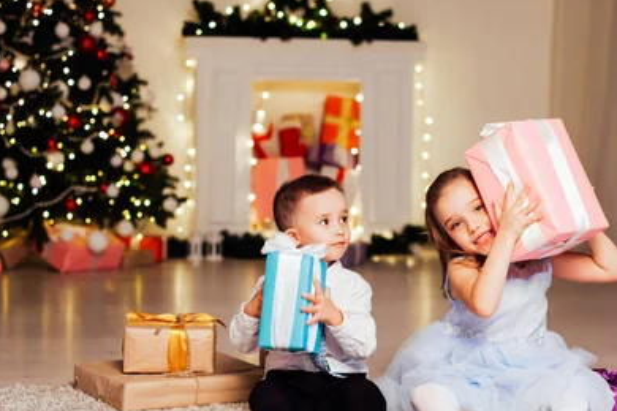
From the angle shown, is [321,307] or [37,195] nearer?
[321,307]

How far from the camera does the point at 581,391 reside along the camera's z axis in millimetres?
2370

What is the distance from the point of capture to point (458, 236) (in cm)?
249

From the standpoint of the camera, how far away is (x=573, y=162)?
2.40 m

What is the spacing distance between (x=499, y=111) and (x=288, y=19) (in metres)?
1.48

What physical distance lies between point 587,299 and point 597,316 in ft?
1.58

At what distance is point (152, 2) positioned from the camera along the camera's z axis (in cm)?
694

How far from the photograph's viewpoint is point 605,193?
6.28 meters

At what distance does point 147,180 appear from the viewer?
6.24 m

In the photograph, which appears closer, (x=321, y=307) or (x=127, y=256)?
(x=321, y=307)

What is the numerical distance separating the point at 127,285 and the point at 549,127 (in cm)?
312

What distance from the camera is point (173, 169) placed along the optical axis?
6.96 metres

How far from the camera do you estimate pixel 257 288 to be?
8.63 ft

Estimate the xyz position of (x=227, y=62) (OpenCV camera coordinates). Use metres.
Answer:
(-0.48, -0.84, 6.79)

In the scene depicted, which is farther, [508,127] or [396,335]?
[396,335]

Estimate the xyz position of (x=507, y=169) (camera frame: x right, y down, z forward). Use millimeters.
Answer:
(409, -73, 2386)

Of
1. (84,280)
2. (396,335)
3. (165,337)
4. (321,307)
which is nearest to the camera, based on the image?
(321,307)

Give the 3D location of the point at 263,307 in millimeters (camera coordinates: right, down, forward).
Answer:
(-90, 204, 2307)

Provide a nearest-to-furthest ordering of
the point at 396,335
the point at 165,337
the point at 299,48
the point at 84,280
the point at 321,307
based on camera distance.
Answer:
the point at 321,307 < the point at 165,337 < the point at 396,335 < the point at 84,280 < the point at 299,48

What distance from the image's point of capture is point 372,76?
6898 mm

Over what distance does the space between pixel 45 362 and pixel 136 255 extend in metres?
2.74

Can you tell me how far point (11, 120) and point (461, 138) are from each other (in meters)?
2.80

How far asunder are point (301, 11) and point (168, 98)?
95cm
